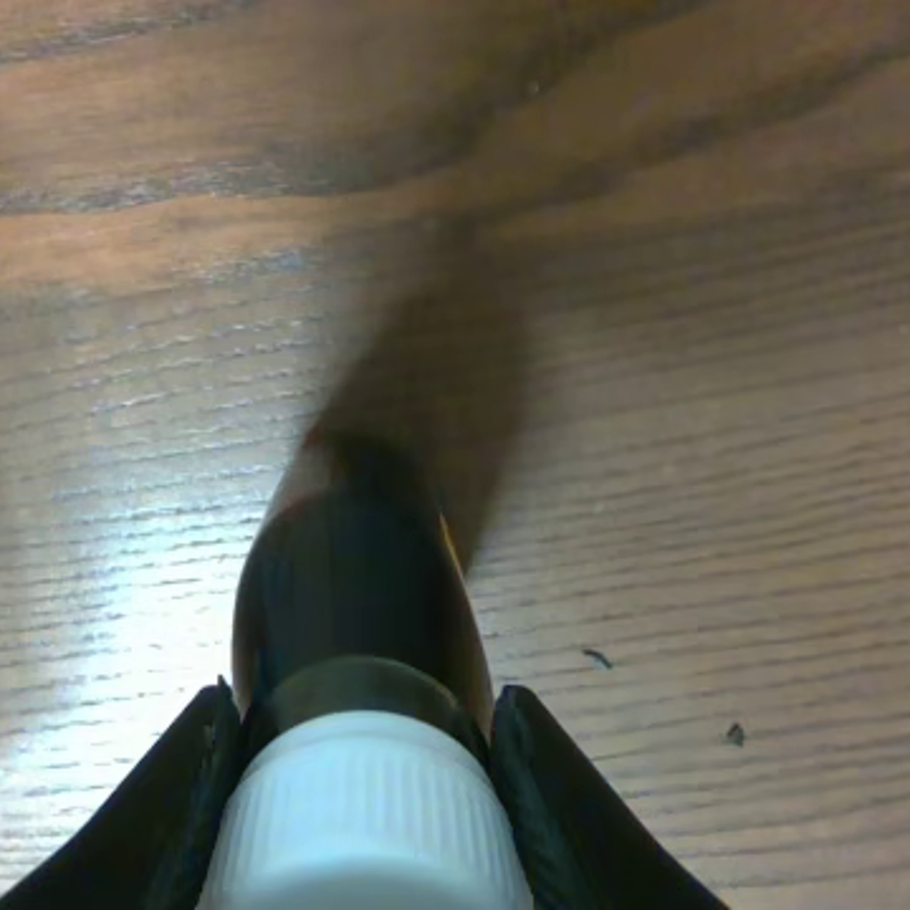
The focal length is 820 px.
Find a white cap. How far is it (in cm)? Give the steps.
Pixel: (365, 822)
Edges: (226, 810), (501, 810)
Apparent size = 501 - 226 = 275 px
Actual size: about 2.4 cm
Distance from the camera = focal length * actual size / apparent size = 820 * 2.4 / 275 = 7.2 cm
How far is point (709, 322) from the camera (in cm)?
15.9
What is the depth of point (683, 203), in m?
0.155
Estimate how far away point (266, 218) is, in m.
0.160
